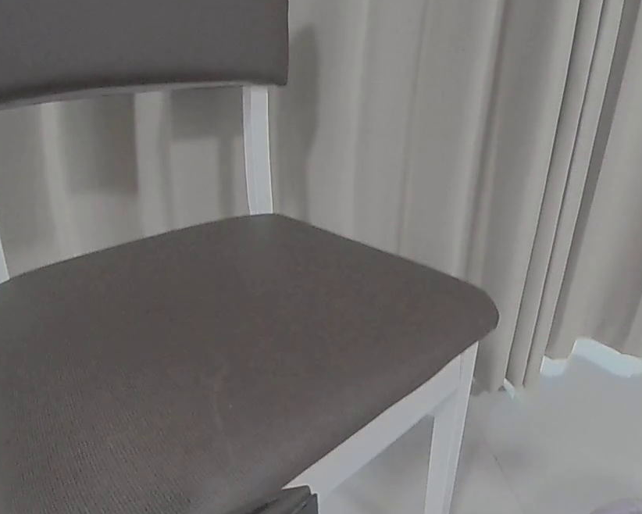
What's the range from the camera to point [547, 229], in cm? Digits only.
64.2
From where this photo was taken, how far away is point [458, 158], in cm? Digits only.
61.4
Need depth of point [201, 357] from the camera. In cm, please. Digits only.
25.7
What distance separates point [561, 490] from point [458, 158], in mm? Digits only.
608
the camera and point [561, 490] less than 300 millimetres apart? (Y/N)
N.
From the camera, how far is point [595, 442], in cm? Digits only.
63.1
